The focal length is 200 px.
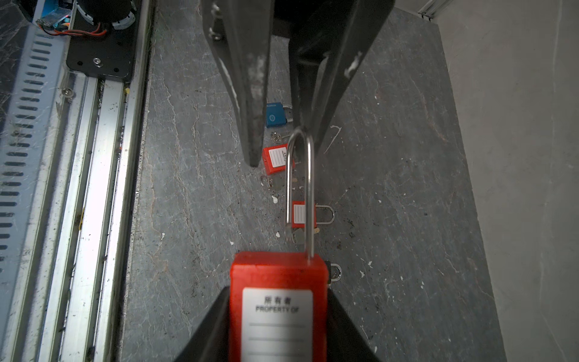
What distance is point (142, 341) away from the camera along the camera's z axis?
24.4 centimetres

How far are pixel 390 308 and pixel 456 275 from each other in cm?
18.9

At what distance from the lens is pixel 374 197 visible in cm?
39.7

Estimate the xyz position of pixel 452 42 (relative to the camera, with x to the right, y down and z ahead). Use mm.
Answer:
(493, -363, 571)

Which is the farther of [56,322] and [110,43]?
[110,43]

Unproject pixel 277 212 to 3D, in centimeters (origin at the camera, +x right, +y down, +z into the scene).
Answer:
(0.0, 4.8, 32.8)

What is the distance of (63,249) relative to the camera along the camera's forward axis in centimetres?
23.6

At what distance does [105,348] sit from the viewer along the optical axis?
0.233 m

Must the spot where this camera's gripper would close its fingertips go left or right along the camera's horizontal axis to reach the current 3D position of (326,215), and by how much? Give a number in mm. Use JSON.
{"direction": "right", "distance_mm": 87}

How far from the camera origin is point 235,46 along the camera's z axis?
7.5cm

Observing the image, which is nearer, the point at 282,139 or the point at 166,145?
the point at 166,145

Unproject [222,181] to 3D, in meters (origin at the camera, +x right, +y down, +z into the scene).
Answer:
(-0.082, 0.002, 0.309)

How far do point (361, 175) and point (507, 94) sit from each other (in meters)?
0.410

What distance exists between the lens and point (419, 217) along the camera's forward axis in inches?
16.77

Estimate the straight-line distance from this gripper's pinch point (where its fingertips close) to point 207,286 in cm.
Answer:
22.1

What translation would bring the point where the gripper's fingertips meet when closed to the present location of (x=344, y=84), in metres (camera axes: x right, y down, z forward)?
(0.033, -0.094, 0.003)

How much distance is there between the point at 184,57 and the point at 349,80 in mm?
324

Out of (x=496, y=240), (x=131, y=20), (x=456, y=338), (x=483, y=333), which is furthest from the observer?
(x=496, y=240)

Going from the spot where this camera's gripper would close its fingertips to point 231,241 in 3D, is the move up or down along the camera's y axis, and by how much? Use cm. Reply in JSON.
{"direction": "down", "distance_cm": 3.3}

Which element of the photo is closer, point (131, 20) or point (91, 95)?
point (91, 95)

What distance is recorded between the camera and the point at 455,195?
47.5 centimetres

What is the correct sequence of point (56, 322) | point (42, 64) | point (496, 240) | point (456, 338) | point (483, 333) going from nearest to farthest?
point (56, 322) → point (42, 64) → point (456, 338) → point (483, 333) → point (496, 240)

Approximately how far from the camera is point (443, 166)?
480 mm

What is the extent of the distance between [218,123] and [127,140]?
12.4 centimetres

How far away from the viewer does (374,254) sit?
373 mm

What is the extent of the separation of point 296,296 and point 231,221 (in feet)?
0.773

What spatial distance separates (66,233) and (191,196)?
0.459ft
